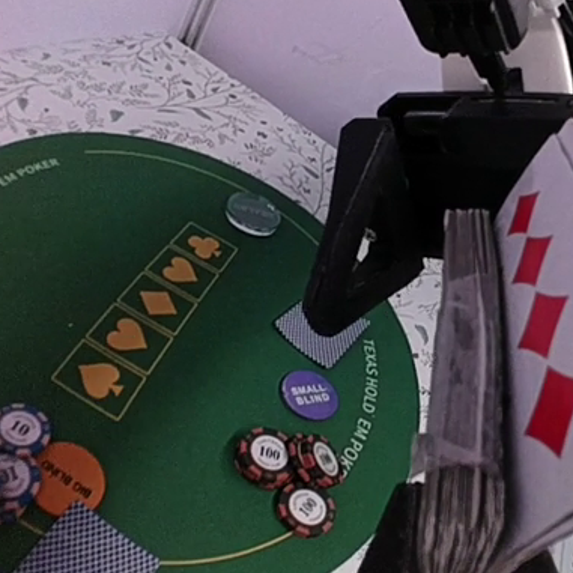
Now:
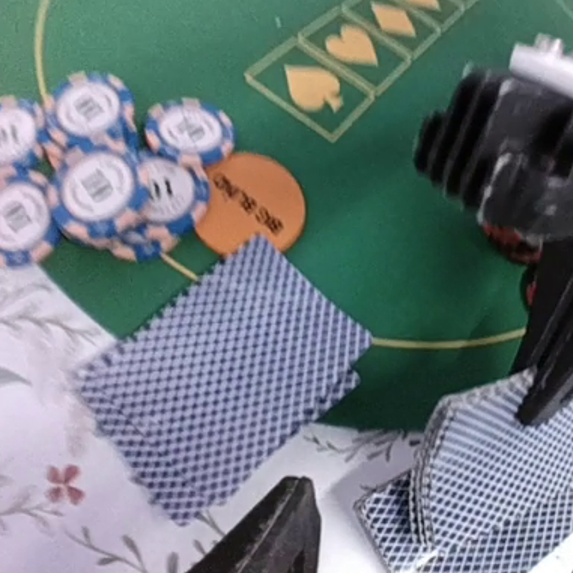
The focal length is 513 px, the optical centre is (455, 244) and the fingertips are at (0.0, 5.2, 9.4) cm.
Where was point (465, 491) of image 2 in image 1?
out of view
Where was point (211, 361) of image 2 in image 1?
out of view
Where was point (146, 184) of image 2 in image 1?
out of view
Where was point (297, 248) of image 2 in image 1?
[103, 506]
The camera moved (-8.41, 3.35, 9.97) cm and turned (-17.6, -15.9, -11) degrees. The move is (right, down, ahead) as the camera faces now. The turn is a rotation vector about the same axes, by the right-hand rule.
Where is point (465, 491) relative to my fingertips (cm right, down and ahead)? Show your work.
In image 1: out of view, so can't triangulate
Depth ~ 16.6 cm
Right of the camera ~ 0.4 cm
Down from the camera ~ 8.7 cm
From the fingertips = (right, down, depth) - fingertips = (0.4, 8.7, 16.6) - (0.0, 5.2, 9.4) = (0.4, 3.5, 7.2) cm
If I closed now, would that point be between the fingertips? no
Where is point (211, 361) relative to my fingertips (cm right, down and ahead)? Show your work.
In image 1: out of view, so can't triangulate
Depth ~ 16.1 cm
Right of the camera ~ -8.5 cm
Down from the camera ~ 4.1 cm
From the fingertips = (right, down, depth) - fingertips = (-8.5, 4.1, 16.1) - (0.0, 5.2, 9.4) = (-8.5, -1.1, 6.7) cm
If I closed now, would that point be between the fingertips? no
